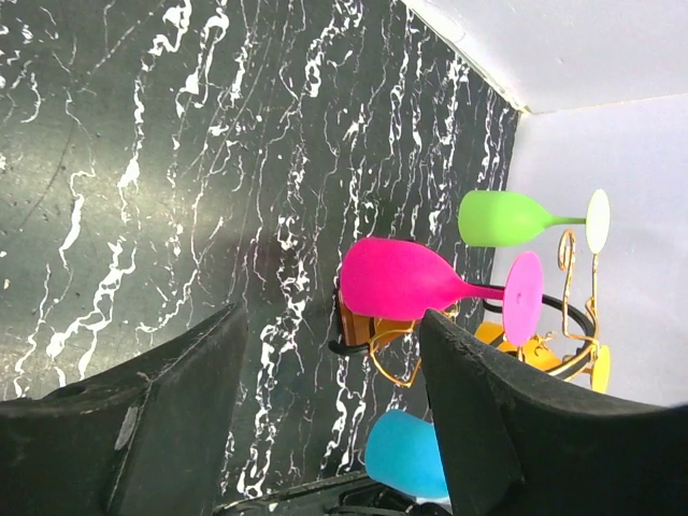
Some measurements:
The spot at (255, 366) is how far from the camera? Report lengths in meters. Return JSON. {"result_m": 0.498}
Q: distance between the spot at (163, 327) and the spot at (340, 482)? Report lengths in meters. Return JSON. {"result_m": 0.371}
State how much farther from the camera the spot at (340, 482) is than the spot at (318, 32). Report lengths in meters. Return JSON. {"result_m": 0.102}
